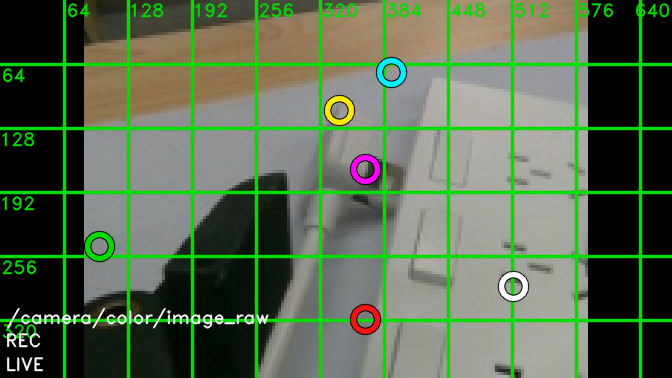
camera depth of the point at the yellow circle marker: 20.3 centimeters
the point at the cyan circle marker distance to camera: 27.4 centimeters
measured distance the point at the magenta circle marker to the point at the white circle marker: 6.5 centimeters
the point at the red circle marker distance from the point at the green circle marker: 10.4 centimeters
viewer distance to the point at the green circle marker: 20.4 centimeters
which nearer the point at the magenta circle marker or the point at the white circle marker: the point at the white circle marker
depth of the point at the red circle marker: 18.4 centimeters
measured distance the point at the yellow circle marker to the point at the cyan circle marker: 8.3 centimeters
